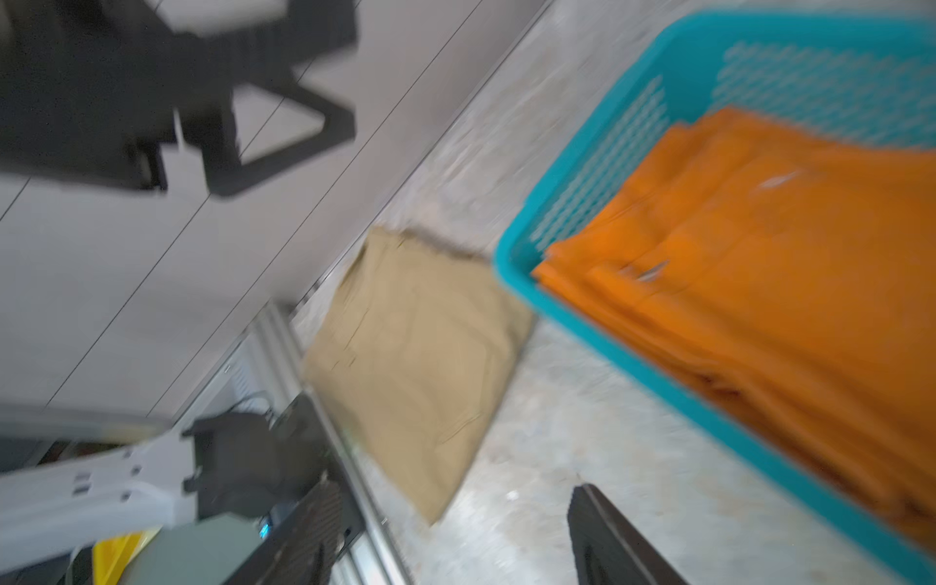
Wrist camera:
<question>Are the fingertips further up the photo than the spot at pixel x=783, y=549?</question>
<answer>Yes.</answer>
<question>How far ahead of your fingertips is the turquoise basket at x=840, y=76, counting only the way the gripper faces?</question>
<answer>Estimated 20.3 cm.</answer>
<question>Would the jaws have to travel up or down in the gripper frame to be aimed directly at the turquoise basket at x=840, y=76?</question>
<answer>The gripper should go up.</answer>
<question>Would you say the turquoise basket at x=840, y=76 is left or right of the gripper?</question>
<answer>I'd say right.</answer>
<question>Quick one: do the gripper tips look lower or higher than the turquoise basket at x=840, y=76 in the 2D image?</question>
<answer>In the 2D image, the gripper tips appear lower than the turquoise basket at x=840, y=76.</answer>
